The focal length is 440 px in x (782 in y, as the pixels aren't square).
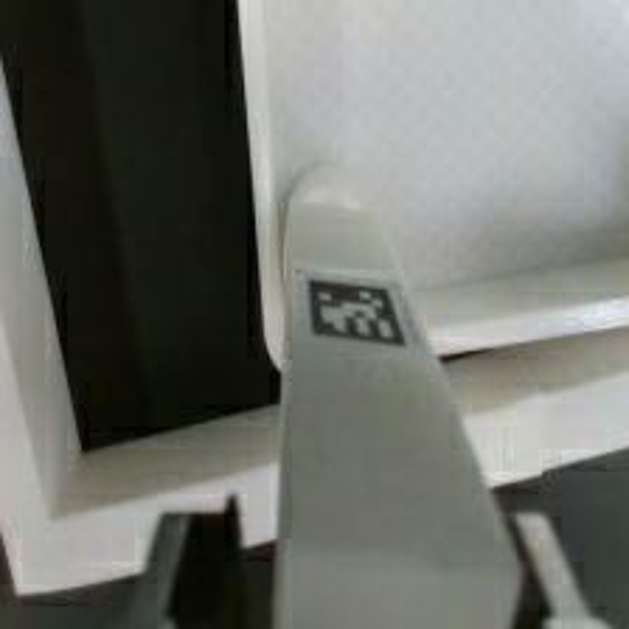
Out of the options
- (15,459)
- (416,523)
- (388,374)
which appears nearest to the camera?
(416,523)

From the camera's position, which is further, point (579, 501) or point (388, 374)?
point (579, 501)

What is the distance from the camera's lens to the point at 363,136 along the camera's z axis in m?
0.185

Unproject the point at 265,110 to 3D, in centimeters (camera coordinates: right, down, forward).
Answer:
(-2.2, -4.6, 18.1)

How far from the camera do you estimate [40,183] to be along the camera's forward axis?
0.612 ft

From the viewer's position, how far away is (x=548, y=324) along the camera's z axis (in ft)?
0.592

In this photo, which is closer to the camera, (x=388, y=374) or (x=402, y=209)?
(x=388, y=374)

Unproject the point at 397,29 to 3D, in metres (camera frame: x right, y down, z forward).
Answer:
(0.031, -0.063, 0.178)

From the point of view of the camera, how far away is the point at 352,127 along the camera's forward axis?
184mm

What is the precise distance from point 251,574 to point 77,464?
0.291 ft

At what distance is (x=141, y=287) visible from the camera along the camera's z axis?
0.199 meters

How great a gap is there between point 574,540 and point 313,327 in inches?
7.93

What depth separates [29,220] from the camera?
0.615 feet

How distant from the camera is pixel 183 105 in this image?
183 millimetres

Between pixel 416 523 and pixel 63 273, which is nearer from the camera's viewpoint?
pixel 416 523

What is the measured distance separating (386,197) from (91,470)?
150mm

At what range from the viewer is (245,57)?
6.97 inches

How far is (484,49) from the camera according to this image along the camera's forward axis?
180 mm

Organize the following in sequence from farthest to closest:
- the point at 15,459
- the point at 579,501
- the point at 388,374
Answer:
the point at 579,501 → the point at 15,459 → the point at 388,374

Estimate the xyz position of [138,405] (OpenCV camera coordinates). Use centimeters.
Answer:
(-8.5, 2.5, 21.0)

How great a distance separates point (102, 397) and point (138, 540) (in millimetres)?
45

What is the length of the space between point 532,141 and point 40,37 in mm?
201

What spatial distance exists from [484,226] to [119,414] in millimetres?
174
